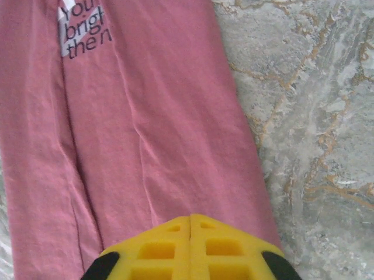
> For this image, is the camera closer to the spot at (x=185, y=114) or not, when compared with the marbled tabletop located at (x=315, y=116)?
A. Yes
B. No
B
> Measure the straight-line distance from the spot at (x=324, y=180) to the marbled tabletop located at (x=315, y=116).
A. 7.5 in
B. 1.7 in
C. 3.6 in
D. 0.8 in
B
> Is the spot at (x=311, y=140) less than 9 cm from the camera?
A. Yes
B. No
B
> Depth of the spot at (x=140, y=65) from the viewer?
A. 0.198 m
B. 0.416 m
A
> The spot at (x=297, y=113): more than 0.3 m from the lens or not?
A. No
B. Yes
A
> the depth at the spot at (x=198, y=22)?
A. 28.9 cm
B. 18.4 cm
B
